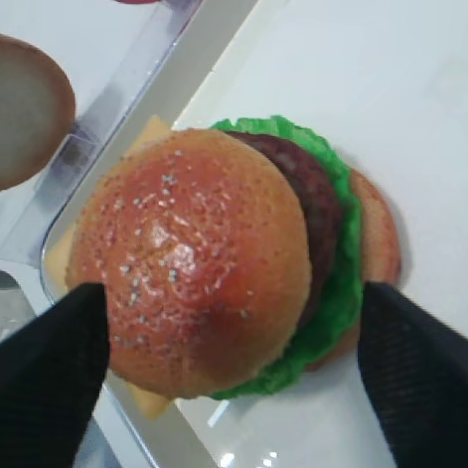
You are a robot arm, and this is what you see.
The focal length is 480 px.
Sideways move to line up with the smaller speckled bun at (190, 232), please. No need to be exact.
1 cm left
Question for the scene: gripper goes 3 cm ahead in its facing direction — is the smaller speckled bun at (190, 232) still beyond it? True or false?
False
Does the hand have to go higher or lower in its camera image to point at the smaller speckled bun at (190, 232)?
Up
